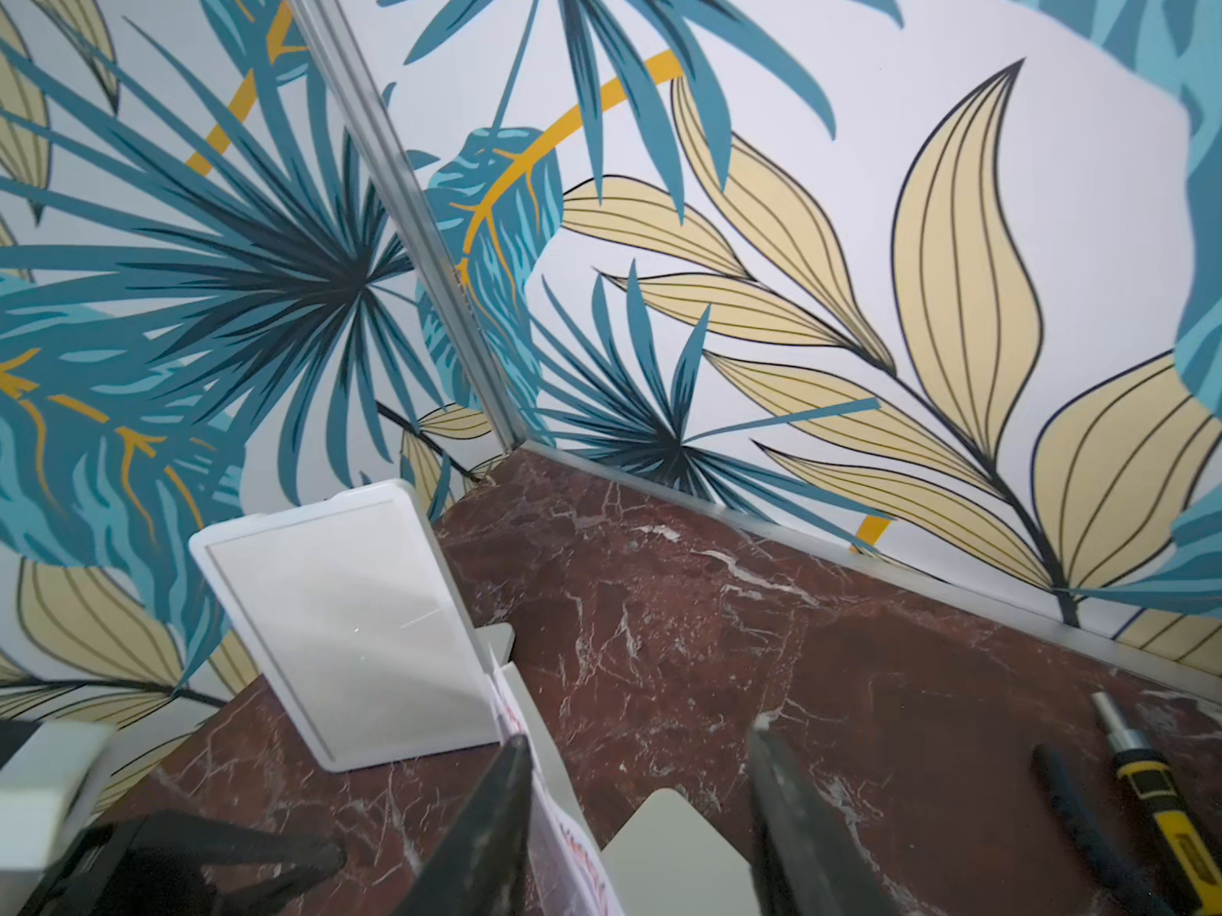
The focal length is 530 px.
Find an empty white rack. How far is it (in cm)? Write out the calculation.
Position in the image: (354, 621)
Endpoints: (296, 508), (448, 751)
Span in pixels = sqrt((448 - 296)^2 + (751 - 508)^2) = 287 px
Physical span: about 22.0 cm
Depth = focal length * physical span / span in pixels = 530 * 22.0 / 287 = 40.6 cm
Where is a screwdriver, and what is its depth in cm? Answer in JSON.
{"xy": [1167, 824], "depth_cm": 27.8}
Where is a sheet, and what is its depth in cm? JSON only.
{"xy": [590, 881], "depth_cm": 15.5}
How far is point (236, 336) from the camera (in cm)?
53.2
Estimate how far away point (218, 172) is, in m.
0.494
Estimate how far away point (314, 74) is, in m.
0.534
